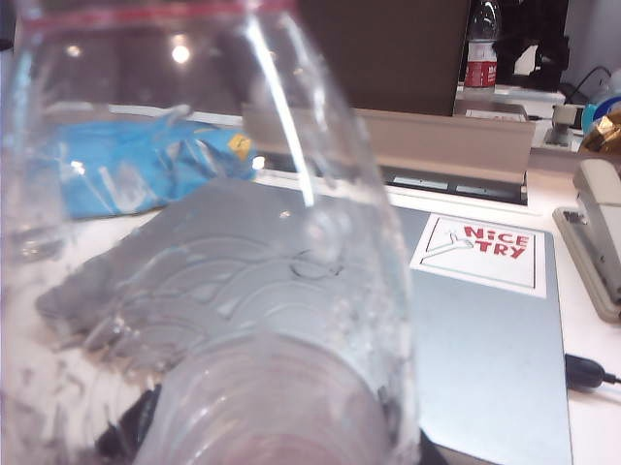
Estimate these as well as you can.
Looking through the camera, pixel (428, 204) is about 17.8 inches away.
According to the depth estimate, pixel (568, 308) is 12.3 inches from the camera.
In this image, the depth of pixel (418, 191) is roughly 18.9 inches.
